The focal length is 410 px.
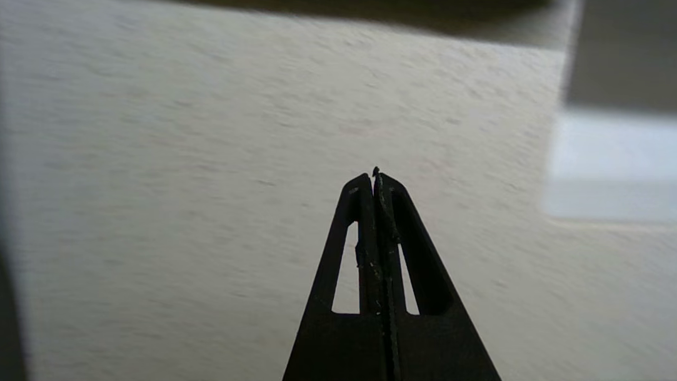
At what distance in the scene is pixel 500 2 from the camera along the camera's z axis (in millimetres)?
241

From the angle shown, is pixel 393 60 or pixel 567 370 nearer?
pixel 393 60

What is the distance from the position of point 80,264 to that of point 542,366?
310 mm

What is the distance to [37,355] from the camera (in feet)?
0.814

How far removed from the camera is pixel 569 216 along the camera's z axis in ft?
0.860

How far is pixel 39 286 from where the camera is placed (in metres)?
0.240

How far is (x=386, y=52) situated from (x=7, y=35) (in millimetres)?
199

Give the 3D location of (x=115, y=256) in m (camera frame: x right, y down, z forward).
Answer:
(-0.133, 0.040, 0.240)

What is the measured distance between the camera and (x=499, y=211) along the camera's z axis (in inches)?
10.28

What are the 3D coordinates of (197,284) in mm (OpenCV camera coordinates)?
(-87, 58, 248)

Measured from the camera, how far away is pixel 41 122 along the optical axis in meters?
0.222

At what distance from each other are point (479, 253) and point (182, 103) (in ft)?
0.661

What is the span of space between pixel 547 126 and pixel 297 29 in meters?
0.164

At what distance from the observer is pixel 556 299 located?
0.272m

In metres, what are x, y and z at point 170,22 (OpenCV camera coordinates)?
(-0.089, -0.089, 0.221)

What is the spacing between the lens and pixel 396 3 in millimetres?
234

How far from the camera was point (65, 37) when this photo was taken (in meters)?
0.216

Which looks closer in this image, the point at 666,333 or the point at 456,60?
the point at 456,60

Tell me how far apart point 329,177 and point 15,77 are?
0.175m

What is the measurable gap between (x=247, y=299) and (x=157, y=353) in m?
0.069
